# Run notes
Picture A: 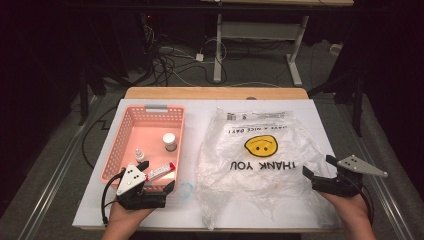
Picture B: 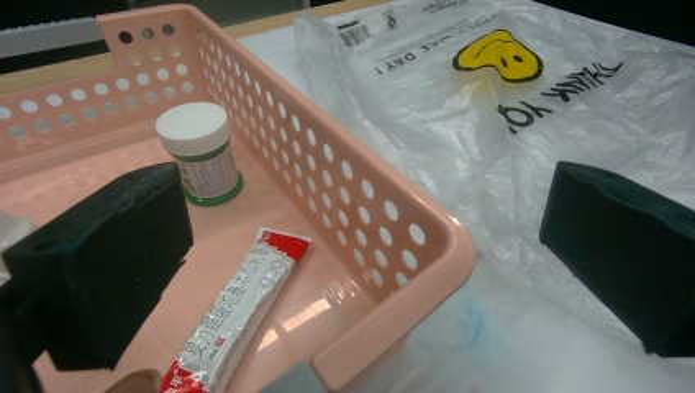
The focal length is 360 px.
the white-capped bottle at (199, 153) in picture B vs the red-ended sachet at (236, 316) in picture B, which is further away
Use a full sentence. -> Out of the white-capped bottle at (199, 153) in picture B and the red-ended sachet at (236, 316) in picture B, the one further from the camera is the white-capped bottle.
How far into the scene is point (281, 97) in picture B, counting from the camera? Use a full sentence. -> From the lens, point (281, 97) in picture B is about 18.8 cm away.
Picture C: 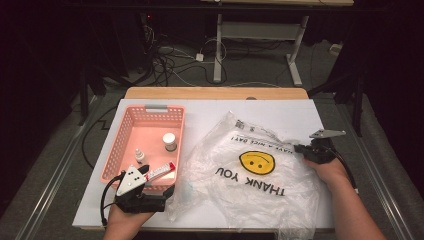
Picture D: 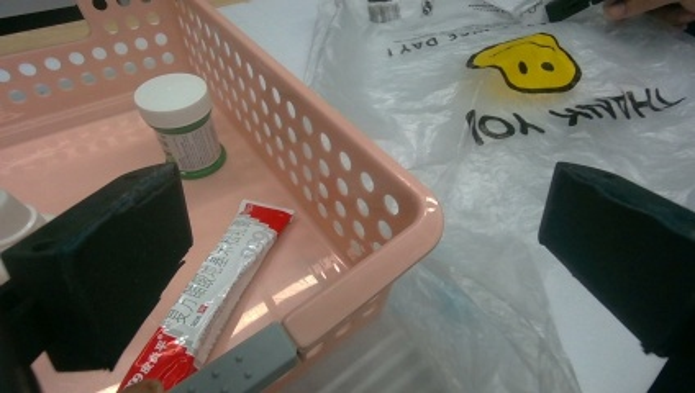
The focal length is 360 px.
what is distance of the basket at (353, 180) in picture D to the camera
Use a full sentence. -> The basket at (353, 180) in picture D has a depth from the camera of 15.5 cm.
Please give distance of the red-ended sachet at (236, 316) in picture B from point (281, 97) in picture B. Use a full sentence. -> The vector from the red-ended sachet at (236, 316) in picture B to point (281, 97) in picture B has a length of 11.2 cm.
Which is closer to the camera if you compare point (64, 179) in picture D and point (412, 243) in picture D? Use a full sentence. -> Of point (64, 179) in picture D and point (412, 243) in picture D, the lower depth value goes to point (412, 243) in picture D.
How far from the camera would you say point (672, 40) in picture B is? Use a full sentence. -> As far as I can tell, point (672, 40) in picture B is 43.4 cm from the camera.
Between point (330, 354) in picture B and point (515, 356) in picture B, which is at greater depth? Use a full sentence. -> Of point (330, 354) in picture B and point (515, 356) in picture B, the one farther from the camera is point (515, 356) in picture B.
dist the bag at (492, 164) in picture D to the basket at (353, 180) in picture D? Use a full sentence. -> The bag at (492, 164) in picture D and the basket at (353, 180) in picture D are 14.5 cm apart.
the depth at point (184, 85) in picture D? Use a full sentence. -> The z-distance from the camera to point (184, 85) in picture D is 20.9 cm.
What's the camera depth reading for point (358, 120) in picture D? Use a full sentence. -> The picture puts point (358, 120) in picture D at a depth of 28.4 cm.
